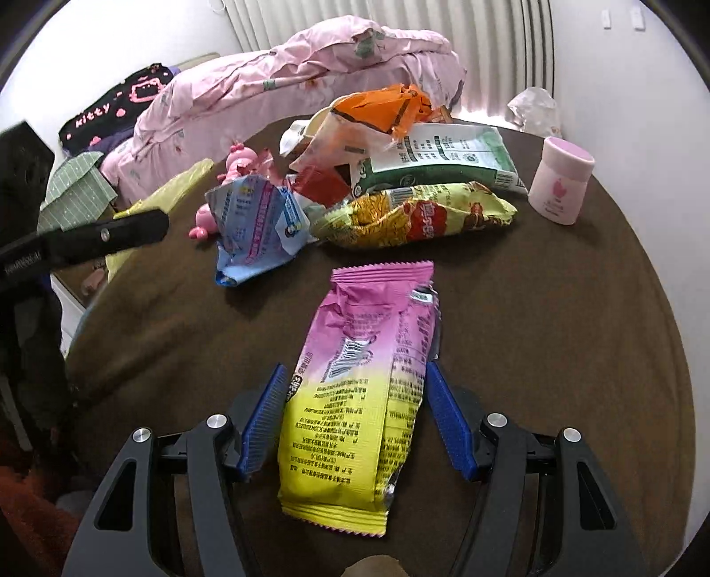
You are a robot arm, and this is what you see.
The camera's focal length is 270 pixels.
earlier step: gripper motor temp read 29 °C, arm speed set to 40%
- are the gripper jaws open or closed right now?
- The gripper is open, with a gap between its two blue pads.
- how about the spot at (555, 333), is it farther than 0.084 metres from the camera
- Yep.
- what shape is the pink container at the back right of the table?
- It's roughly cylindrical with a round lid.
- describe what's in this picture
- A gripper with blue pads reaches toward a pink and yellow packet on a brown-covered table, with more snack packets, a pink figure and a pink container behind it and a bed with pink bedding in the background.
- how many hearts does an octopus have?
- three hearts
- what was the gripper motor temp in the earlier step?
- 29 °C
